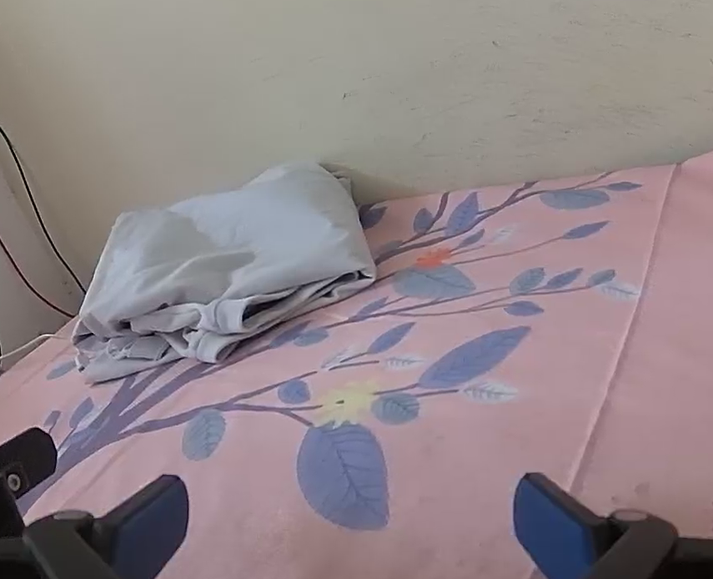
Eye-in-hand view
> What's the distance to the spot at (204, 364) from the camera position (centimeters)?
Roughly 36 centimeters
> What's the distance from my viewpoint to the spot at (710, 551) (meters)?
Roughly 0.08 meters
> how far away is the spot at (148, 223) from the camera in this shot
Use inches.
Roughly 19 inches
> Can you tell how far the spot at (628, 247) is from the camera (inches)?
Roughly 11 inches
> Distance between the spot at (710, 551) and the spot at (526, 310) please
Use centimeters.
Roughly 20 centimeters
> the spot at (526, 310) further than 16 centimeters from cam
Yes
